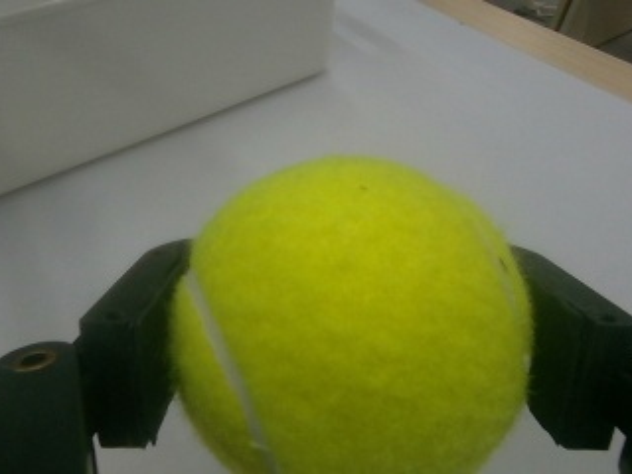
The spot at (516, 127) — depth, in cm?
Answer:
29.3 centimetres
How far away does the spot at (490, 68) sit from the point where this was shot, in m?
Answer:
0.343 metres
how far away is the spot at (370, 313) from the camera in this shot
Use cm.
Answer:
6.3 centimetres
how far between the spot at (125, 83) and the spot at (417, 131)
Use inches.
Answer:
7.2 inches
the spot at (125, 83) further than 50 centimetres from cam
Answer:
No
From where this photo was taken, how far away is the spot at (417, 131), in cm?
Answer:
28.9 centimetres
